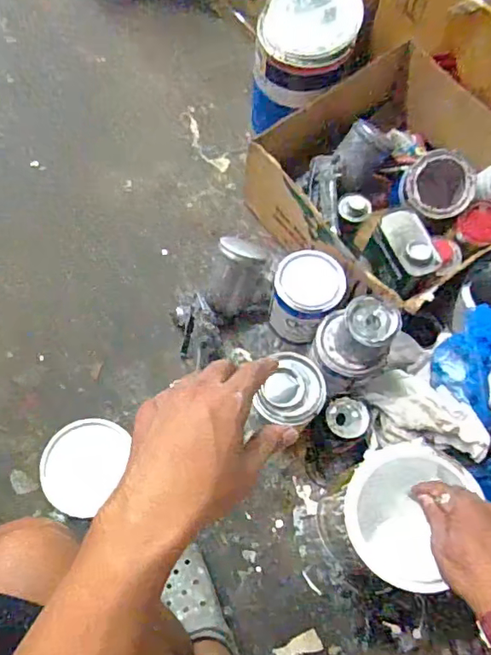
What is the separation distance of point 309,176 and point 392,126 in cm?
22.1

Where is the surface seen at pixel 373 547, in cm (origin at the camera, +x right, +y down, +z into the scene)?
(15.2, 26.4, 63.9)

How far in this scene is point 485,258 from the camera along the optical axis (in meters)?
0.871

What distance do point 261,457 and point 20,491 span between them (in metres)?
0.562

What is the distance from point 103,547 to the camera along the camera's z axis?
1.000 feet

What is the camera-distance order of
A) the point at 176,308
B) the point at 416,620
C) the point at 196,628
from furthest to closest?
the point at 176,308 → the point at 416,620 → the point at 196,628

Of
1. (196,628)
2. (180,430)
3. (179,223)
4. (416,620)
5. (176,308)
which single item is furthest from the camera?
(179,223)

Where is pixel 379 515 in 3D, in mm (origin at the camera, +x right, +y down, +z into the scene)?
(169, 240, 680)

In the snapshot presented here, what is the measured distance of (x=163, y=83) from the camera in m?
1.141

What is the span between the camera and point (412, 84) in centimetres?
100.0

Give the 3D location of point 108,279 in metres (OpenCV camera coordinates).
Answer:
(-0.246, -0.084, 0.947)

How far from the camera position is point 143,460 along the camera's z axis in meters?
0.344

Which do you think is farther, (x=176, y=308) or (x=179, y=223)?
(x=179, y=223)

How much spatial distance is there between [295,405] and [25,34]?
100.9 cm

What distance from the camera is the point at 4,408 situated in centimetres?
83.8

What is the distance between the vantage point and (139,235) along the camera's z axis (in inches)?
39.19

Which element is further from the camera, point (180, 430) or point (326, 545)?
point (326, 545)

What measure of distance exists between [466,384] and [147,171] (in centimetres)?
69.6

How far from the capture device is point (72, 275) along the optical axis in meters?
0.948

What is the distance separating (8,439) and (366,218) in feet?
2.208

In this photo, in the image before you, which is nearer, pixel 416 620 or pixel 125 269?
pixel 416 620

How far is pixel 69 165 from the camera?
1.062 m

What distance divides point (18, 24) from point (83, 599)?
1.264 m
